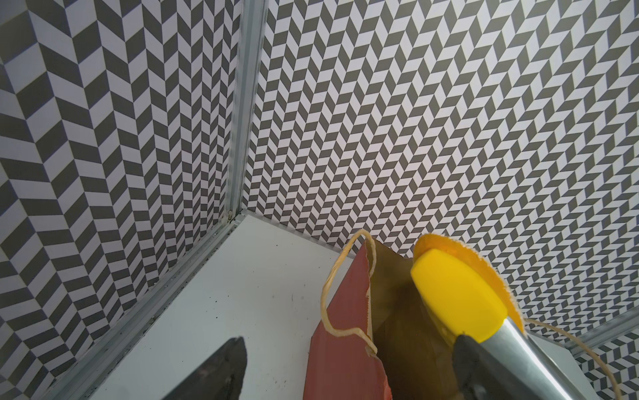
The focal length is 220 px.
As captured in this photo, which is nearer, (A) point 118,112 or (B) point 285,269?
(A) point 118,112

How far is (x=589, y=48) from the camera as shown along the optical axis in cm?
35.4

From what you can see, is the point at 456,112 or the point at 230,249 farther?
the point at 230,249

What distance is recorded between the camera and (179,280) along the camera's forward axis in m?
0.434

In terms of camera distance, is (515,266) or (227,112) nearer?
(227,112)

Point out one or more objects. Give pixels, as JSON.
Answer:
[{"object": "red-orange paper bag", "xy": [345, 329]}, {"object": "sugared oval bun", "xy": [485, 264]}]

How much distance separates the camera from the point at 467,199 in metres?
0.506

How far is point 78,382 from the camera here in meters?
0.297

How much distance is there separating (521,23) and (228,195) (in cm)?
64.4

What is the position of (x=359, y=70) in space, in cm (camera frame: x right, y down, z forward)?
(5.6, -23.4, 40.6)

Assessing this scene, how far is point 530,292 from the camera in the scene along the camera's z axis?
61.9cm

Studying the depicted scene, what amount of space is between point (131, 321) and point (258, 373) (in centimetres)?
22.7

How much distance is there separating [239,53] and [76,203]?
322 mm

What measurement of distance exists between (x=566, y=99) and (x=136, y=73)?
0.649 m

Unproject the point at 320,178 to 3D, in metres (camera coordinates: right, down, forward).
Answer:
(-0.021, -0.064, 0.525)

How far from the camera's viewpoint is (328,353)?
28.6 cm

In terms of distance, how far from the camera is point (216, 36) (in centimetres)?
33.7

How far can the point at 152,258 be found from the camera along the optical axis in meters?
0.382
